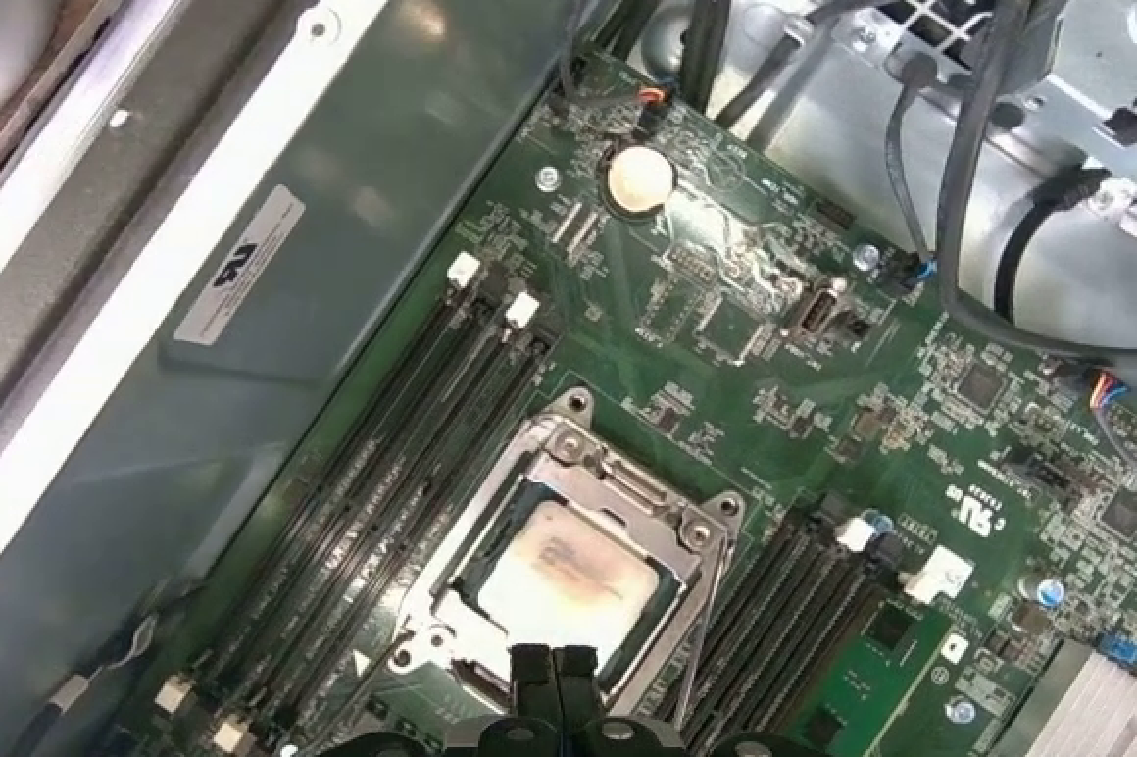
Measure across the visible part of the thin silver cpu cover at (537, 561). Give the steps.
Real span ≈ 7.6 cm
Edges: (461, 510), (671, 650)
Span in pixels = sqrt((671 - 461)^2 + (650 - 510)^2) = 252 px
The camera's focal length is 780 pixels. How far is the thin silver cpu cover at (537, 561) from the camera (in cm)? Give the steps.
Depth = focal length * real span / span in pixels = 780 * 7.6 / 252 = 23.5 cm
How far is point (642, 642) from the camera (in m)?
0.229
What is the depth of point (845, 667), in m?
0.222
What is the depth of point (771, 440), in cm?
23.7
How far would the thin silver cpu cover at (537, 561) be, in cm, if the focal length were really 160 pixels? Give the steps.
Depth = focal length * real span / span in pixels = 160 * 7.6 / 252 = 4.8 cm
